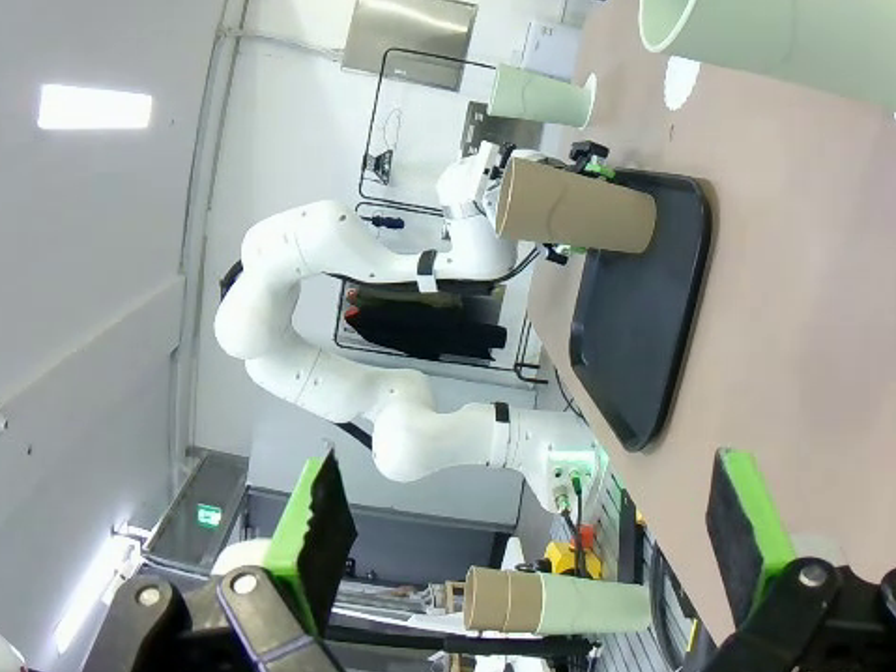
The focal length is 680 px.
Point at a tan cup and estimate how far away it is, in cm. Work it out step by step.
Position in the image: (550, 204)
Edge pixels: (499, 195), (653, 226)
Span in pixels = √((653 − 499)² + (226 − 195)²) = 157 px
True span ≈ 16.2 cm
Distance = focal length × true span / span in pixels = 680 × 16.2 / 157 = 70.2 cm
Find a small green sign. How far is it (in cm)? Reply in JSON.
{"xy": [208, 515], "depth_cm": 436.8}
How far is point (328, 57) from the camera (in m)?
4.214
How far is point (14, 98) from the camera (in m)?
1.851
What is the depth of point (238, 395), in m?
4.468
